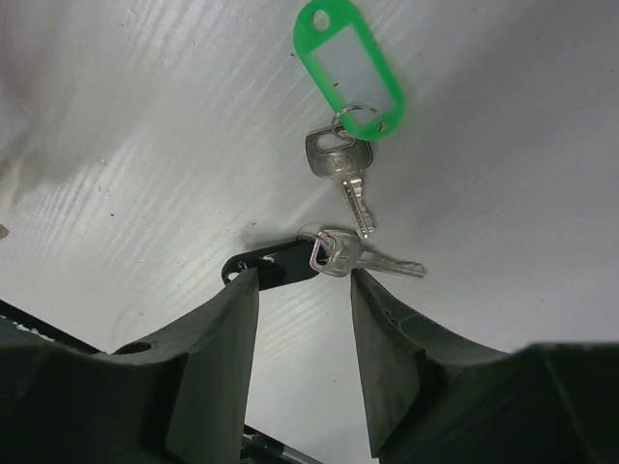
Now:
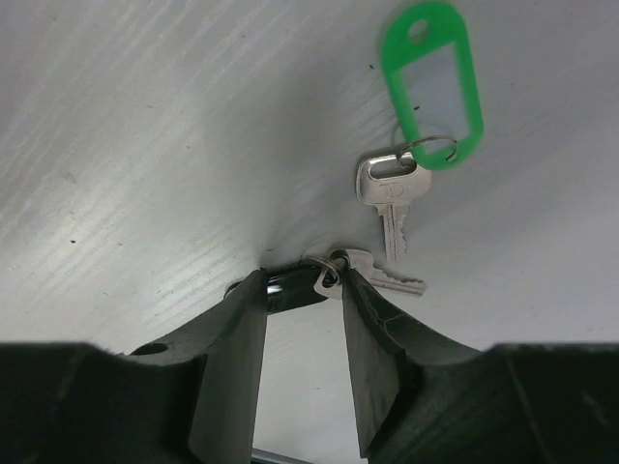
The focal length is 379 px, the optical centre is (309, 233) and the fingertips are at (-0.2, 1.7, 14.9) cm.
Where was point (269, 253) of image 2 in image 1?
[256, 227]
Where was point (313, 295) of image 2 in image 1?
[310, 270]
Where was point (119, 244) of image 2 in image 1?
[143, 217]
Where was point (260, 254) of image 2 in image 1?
[248, 228]
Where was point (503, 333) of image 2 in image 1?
[510, 321]
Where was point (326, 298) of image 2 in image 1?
[321, 272]
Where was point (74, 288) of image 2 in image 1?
[118, 256]
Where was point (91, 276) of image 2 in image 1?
[128, 246]
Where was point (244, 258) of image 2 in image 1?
[236, 231]
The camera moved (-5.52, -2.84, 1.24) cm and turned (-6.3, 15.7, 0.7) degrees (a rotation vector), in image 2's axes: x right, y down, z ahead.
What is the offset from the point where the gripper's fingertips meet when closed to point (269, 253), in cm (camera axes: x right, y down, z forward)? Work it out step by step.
In image 1: (256, 227)
Lens distortion: small
With the camera's turn undone = (256, 227) rotated by (6.3, -15.7, -0.7) degrees = (142, 184)
Shift in x = 142 − 269 = -127 px
Pixels from centre = 142 − 309 = -167 px
Depth = (focal length × move right − pixels from centre × move ahead) ÷ shift = (379 × (-5.52) − (-167) × 1.24) ÷ (-127) = (-2092.08 − (-207.08)) ÷ (-127) = -1885 ÷ (-127) = 14.8 cm
Right of the camera = (x − centre x) × depth ÷ focal length = (269 − 309) × 14.8 ÷ 379 = -1.6 cm
Down from the camera = (y − centre y) × depth ÷ focal length = (253 − 233) × 14.8 ÷ 379 = 0.8 cm
Offset = (right, down, depth) − fingertips = (-1.6, 0.8, 14.8) − (-0.2, 1.7, 14.9) = (-1.4, -0.9, -0.1) cm
Between the fingers? maybe
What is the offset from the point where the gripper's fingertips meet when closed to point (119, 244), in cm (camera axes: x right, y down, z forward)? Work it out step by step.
In image 1: (143, 217)
Lens distortion: small
With the camera's turn undone = (143, 217) rotated by (6.3, -15.7, -0.7) degrees = (-6, 171)
Shift in x = -6 − 119 = -125 px
Pixels from centre = -6 − 309 = -315 px
Depth = (focal length × move right − pixels from centre × move ahead) ÷ shift = (379 × (-5.52) − (-315) × 1.24) ÷ (-125) = (-2092.08 − (-390.6)) ÷ (-125) = -1701.48 ÷ (-125) = 13.6 cm
Right of the camera = (x − centre x) × depth ÷ focal length = (119 − 309) × 13.6 ÷ 379 = -6.8 cm
Down from the camera = (y − centre y) × depth ÷ focal length = (244 − 233) × 13.6 ÷ 379 = 0.4 cm
Offset = (right, down, depth) − fingertips = (-6.8, 0.4, 13.6) − (-0.2, 1.7, 14.9) = (-6.6, -1.3, -1.3) cm
Between the fingers? no
